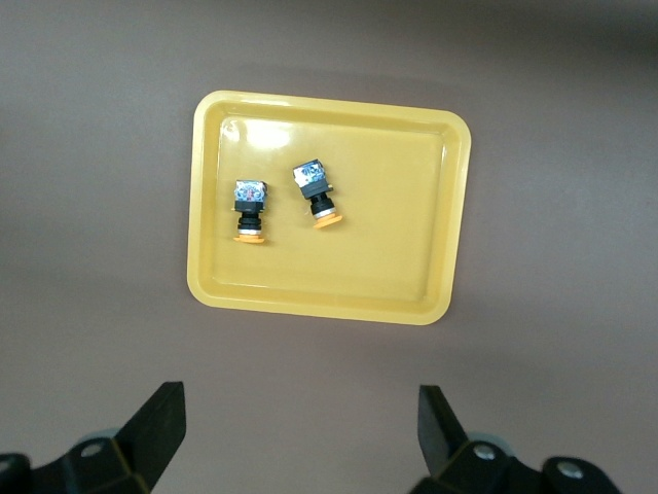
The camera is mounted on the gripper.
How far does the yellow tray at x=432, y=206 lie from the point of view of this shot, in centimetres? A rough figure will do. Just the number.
52

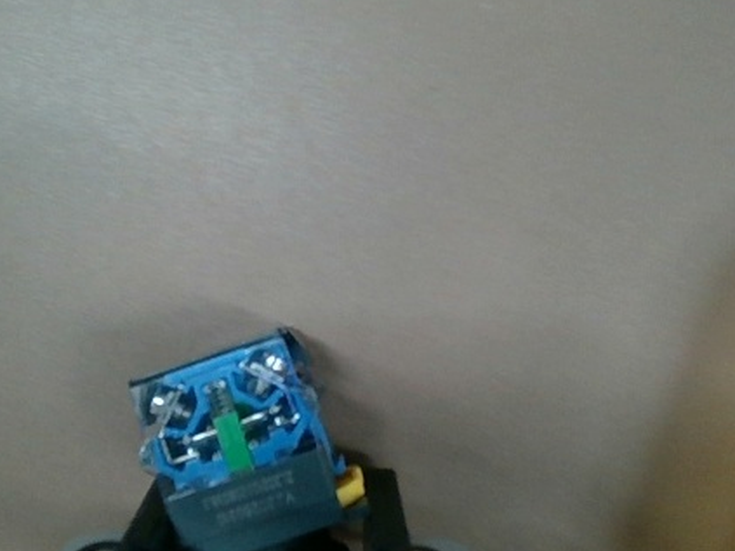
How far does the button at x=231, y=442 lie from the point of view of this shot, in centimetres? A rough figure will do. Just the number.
13

